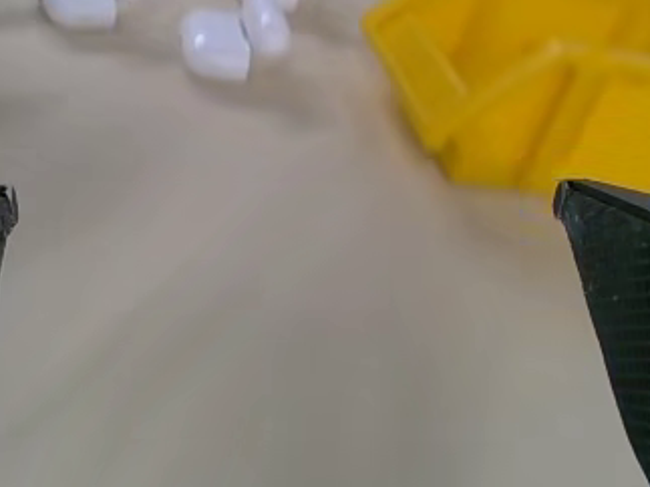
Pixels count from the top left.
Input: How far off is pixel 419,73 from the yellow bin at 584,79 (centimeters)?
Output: around 7.8 cm
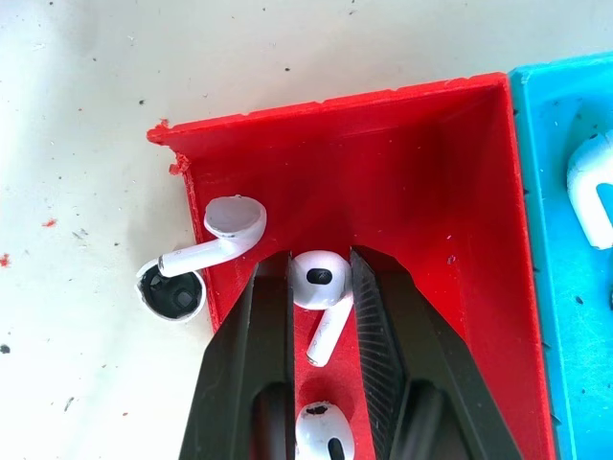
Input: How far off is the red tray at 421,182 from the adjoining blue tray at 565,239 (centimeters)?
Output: around 4.8 cm
